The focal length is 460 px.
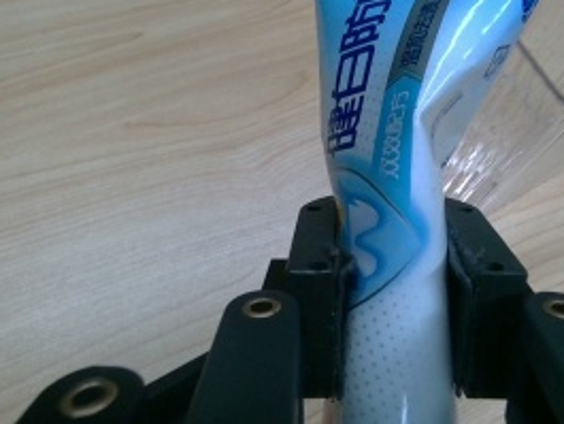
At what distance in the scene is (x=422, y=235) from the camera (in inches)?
3.19

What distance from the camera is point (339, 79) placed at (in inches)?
3.45

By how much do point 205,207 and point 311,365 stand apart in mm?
154

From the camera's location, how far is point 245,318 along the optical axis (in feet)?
0.234

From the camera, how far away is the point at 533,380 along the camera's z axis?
0.067 metres

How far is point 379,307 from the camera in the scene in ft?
0.267

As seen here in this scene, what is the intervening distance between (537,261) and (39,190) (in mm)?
240

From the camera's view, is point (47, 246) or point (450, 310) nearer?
point (450, 310)

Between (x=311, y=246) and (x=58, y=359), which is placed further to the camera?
(x=58, y=359)

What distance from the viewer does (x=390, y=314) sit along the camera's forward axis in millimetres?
80

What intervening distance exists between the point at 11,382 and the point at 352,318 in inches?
6.57

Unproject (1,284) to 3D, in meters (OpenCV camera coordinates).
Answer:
(-0.117, 0.030, 0.210)

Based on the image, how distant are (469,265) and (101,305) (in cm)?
17.1

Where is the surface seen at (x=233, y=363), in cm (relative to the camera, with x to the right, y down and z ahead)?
(-0.6, 2.0, 6.2)

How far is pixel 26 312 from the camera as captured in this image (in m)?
0.205

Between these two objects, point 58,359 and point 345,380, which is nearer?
point 345,380

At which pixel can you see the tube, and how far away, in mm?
[390, 199], 82 mm

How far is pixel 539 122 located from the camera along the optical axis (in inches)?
5.32
